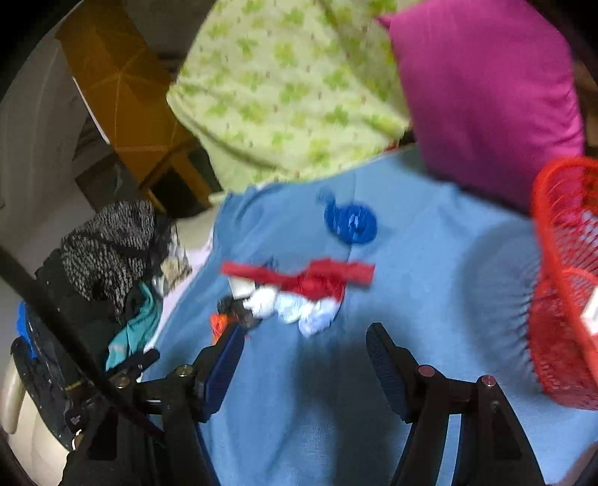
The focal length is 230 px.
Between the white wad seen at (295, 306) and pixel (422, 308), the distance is 6 inches.
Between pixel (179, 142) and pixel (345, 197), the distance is 36 inches.
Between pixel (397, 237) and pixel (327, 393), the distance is 9 inches.
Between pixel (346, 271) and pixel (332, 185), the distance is 17 inches.
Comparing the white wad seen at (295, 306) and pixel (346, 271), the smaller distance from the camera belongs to pixel (346, 271).
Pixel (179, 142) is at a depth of 36 inches.
